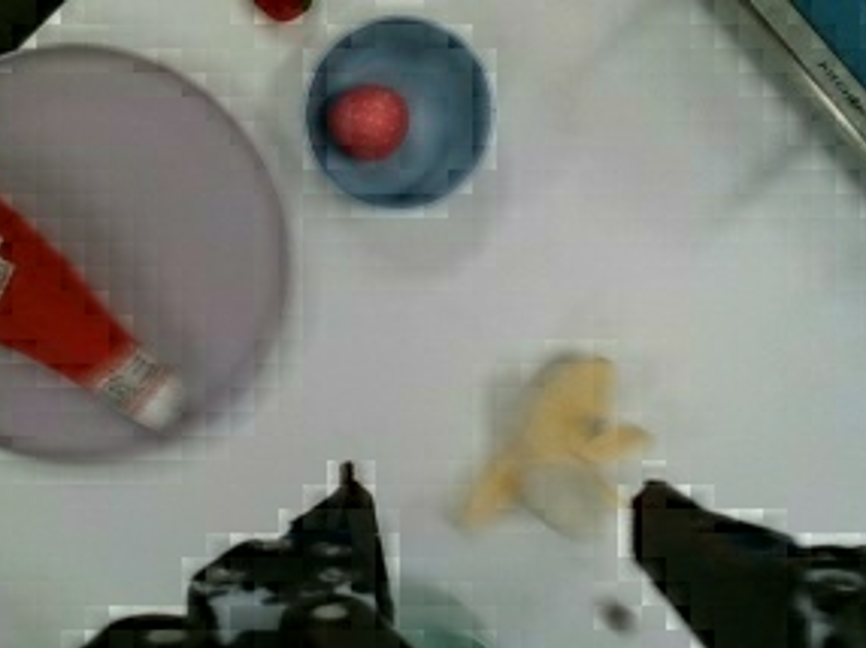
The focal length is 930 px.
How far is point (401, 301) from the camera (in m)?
0.592
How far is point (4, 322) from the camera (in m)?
0.547
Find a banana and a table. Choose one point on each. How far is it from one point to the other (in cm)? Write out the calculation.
Banana: at (558, 446), depth ~ 59.2 cm
Table: at (734, 274), depth ~ 59.4 cm
Offset across the image ~ 15.6 cm
Depth offset = 59.4 - 59.2 = 0.2 cm
Total distance = sqrt(offset across the image**2 + depth offset**2) = sqrt(15.6**2 + 0.2**2) = 15.6 cm
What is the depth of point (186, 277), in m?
0.591
